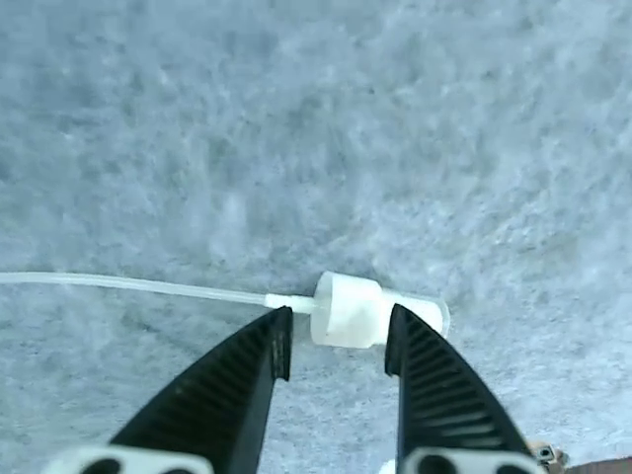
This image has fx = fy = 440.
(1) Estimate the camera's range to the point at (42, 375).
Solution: 16.4 centimeters or so.
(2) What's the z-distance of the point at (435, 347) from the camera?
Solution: 11.0 centimeters, roughly.
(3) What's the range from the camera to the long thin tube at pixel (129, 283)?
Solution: It's roughly 13.7 centimeters from the lens.
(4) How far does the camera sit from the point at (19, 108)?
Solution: Approximately 9.8 centimeters.
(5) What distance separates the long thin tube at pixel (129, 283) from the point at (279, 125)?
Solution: 7.1 centimeters or so.
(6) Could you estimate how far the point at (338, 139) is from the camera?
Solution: That's 11.1 centimeters.
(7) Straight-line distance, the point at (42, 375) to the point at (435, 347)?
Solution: It comes to 14.4 centimeters.
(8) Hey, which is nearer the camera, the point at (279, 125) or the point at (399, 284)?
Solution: The point at (279, 125).
